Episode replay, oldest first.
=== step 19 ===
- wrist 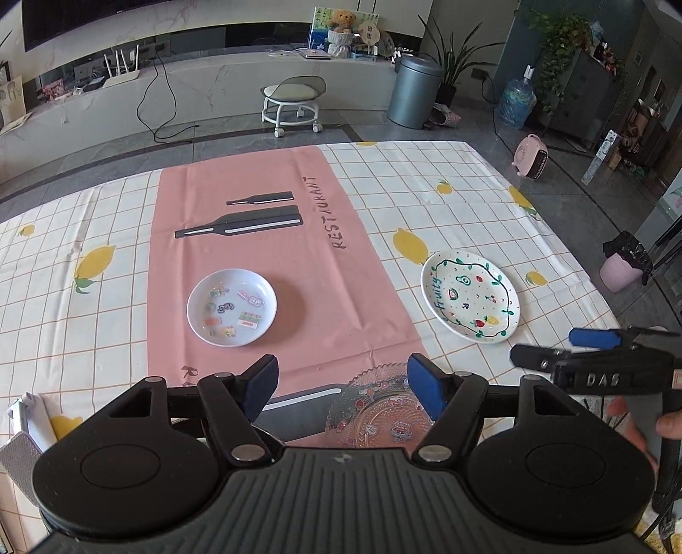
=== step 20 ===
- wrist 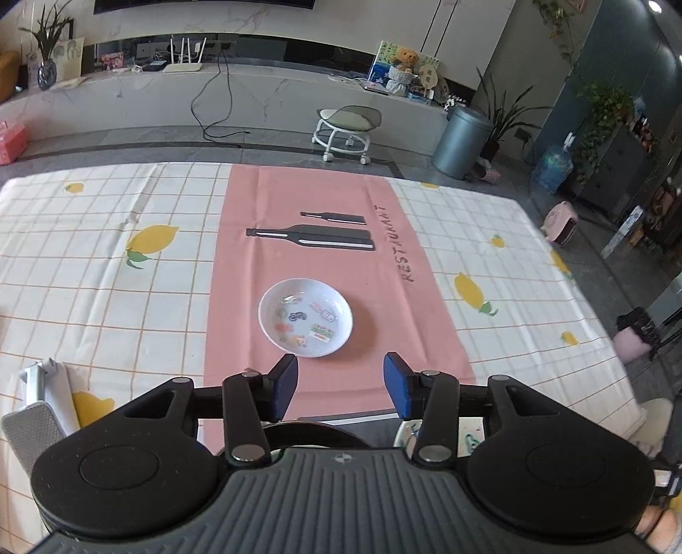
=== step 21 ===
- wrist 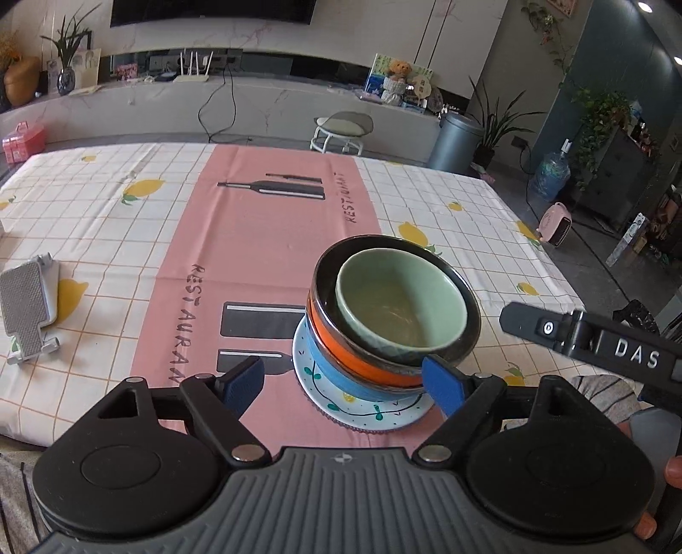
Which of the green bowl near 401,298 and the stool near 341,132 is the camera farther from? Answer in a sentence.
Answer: My answer is the stool.
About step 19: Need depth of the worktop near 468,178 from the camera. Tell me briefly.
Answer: Looks like 22.9 inches.
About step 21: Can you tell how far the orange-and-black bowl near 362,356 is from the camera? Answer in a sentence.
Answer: I'd estimate 7.0 inches.
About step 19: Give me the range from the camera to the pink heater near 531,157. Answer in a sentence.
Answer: The depth is 56.2 inches.
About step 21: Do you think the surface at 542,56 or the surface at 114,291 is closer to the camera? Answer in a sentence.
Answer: The surface at 114,291 is closer.
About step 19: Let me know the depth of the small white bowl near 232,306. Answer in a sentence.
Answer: It's about 12.9 inches away.
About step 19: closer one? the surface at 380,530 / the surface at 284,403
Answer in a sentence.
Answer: That's the surface at 380,530.
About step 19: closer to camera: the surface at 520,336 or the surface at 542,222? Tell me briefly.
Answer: Closer: the surface at 520,336
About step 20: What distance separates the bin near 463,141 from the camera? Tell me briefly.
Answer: Estimated at 60.2 inches.
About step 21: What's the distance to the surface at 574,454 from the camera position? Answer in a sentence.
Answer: It's about 1.9 inches away.
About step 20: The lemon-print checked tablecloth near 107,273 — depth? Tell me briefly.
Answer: Maybe 11.6 inches.
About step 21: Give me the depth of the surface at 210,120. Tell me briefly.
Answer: 57.9 inches from the camera.
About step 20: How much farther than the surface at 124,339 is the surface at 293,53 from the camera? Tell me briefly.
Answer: About 45.1 inches further away.
